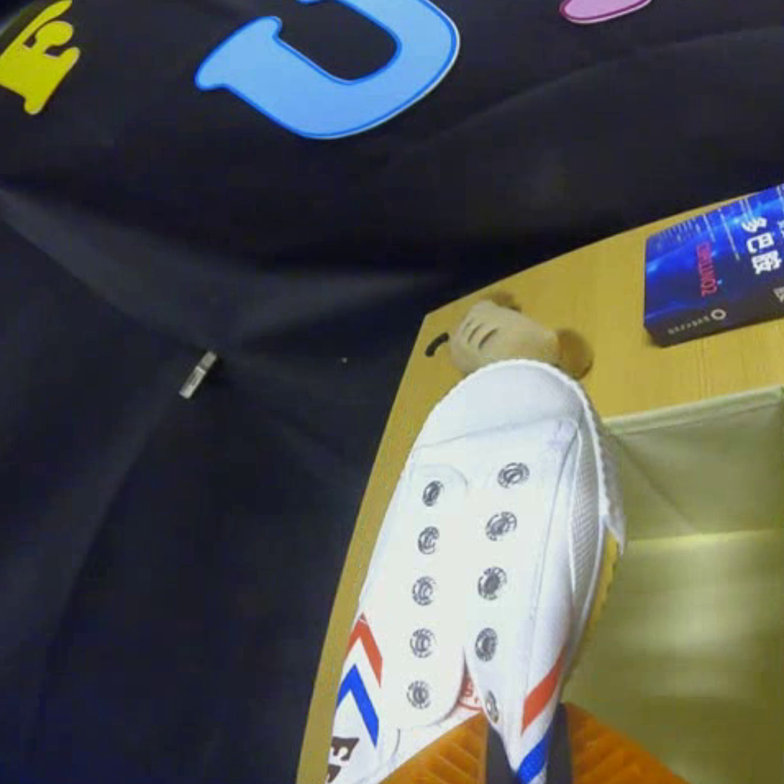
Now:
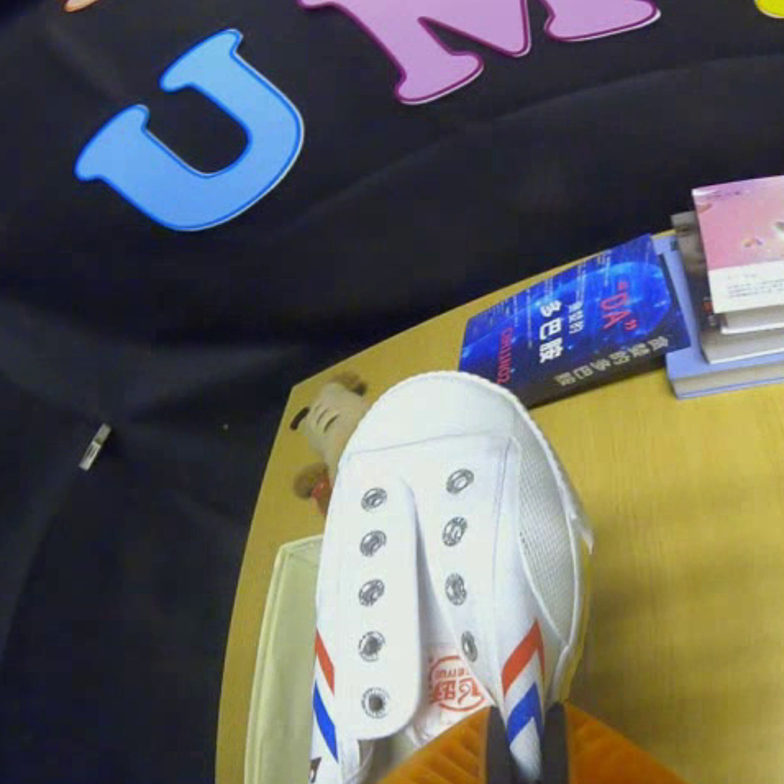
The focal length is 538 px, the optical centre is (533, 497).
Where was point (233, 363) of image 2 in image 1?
[361, 289]
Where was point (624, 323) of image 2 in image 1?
out of view
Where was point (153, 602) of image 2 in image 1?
[249, 545]
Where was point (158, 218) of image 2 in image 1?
[290, 126]
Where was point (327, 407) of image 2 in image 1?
[480, 323]
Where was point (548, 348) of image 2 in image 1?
[762, 260]
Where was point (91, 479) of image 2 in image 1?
[190, 409]
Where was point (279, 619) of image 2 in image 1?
hidden
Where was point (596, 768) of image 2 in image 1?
on the gripper
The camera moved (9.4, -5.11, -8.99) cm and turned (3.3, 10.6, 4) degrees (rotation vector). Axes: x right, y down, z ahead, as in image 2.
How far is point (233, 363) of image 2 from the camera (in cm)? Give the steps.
Match in image 1: (361, 289)
Lens distortion: too large to triangulate
Estimated depth ≈ 92.4 cm
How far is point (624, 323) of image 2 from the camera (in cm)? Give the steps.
Match in image 1: out of view, so can't triangulate
Estimated depth ≈ 48.5 cm
